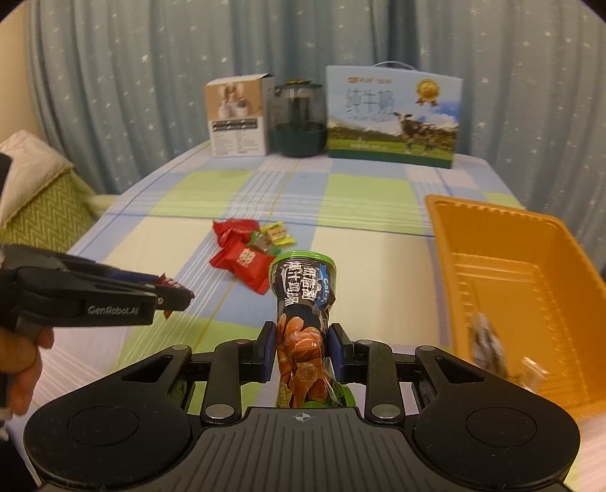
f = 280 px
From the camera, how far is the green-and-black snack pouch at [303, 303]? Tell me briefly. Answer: About 15.0 cm.
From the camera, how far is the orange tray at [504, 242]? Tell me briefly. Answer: About 29.6 cm.
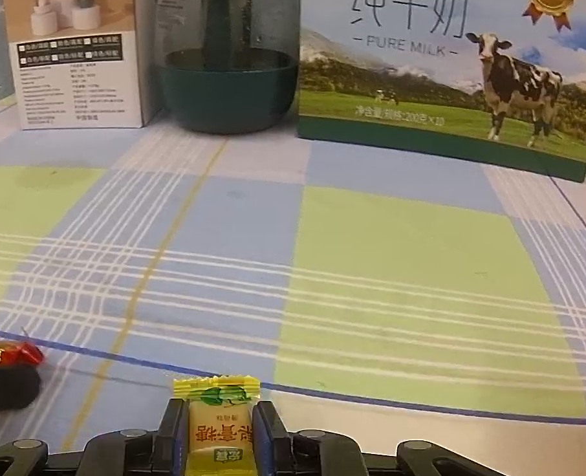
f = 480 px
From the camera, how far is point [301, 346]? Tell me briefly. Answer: About 20.9 cm.
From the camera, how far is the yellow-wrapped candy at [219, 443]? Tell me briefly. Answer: About 12.3 cm.
